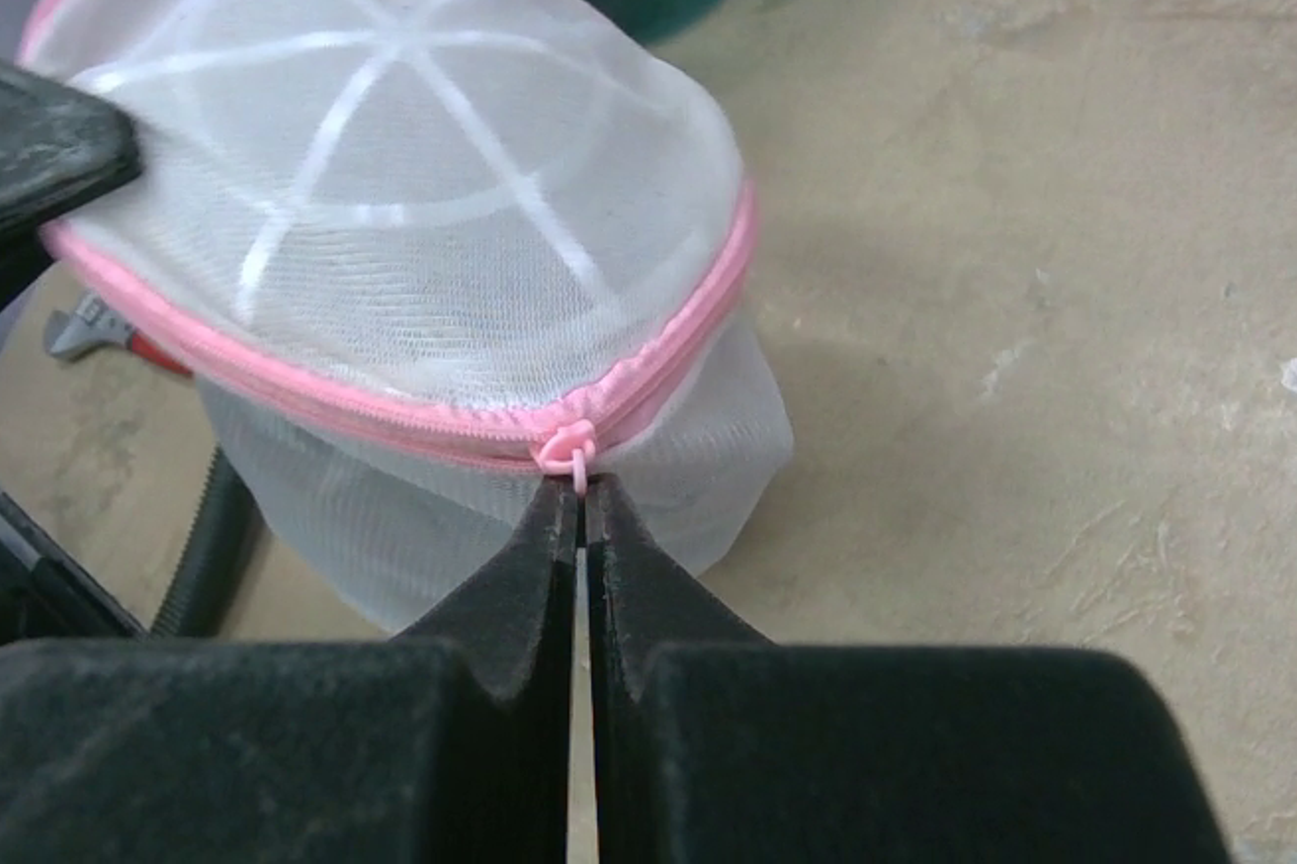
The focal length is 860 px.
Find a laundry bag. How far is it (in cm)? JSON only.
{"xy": [426, 240], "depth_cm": 15.4}
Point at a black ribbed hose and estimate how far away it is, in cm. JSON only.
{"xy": [222, 526], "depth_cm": 39.0}
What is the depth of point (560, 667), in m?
0.07
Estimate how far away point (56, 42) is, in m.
0.17
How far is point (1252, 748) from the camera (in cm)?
19.4
